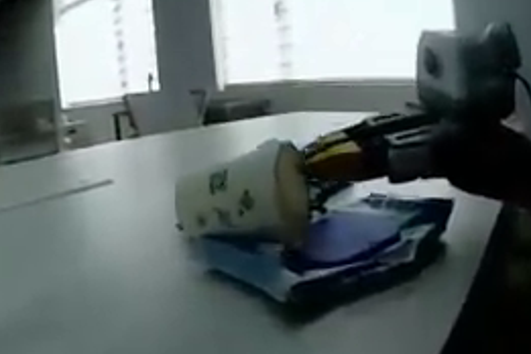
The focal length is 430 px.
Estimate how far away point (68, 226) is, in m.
0.47
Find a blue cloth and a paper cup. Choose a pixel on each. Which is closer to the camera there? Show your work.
Blue cloth: pixel (371, 243), depth ≈ 31.8 cm
Paper cup: pixel (253, 196), depth ≈ 28.5 cm
Comparison: 28.5 < 31.8
Answer: paper cup
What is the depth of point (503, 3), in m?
1.72
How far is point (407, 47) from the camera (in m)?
2.20
